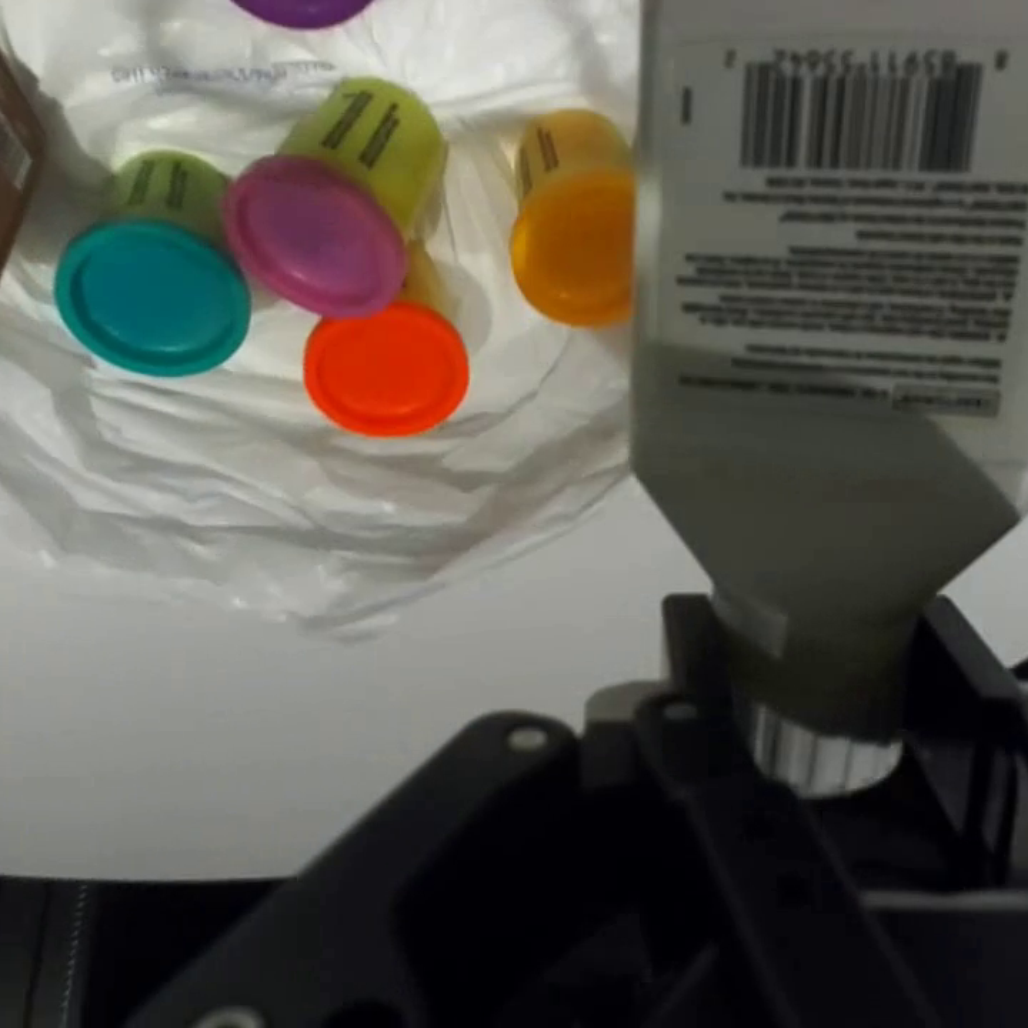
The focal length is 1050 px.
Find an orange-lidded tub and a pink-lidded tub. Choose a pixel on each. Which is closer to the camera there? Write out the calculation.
Orange-lidded tub: pixel (389, 370), depth: about 33.2 cm
Pink-lidded tub: pixel (324, 230), depth: about 28.4 cm
Compare the depths: 28.4 < 33.2
Answer: pink-lidded tub
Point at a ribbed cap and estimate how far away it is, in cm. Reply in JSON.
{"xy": [825, 760], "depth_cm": 15.6}
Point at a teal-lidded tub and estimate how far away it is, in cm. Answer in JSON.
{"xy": [156, 287], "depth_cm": 29.3}
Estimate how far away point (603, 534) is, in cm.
48.8
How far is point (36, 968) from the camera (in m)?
0.658
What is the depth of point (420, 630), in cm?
52.1
